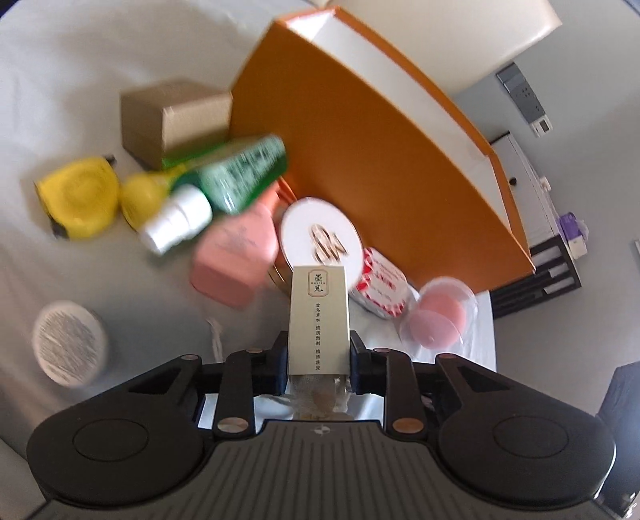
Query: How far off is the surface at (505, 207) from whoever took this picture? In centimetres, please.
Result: 30.4 centimetres
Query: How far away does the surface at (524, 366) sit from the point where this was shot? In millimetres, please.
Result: 908 millimetres
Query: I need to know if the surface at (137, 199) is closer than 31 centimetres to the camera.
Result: Yep
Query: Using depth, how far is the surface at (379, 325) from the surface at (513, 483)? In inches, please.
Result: 8.7 inches
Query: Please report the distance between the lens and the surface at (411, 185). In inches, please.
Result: 8.0 inches
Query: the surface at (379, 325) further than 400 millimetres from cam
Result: Nope
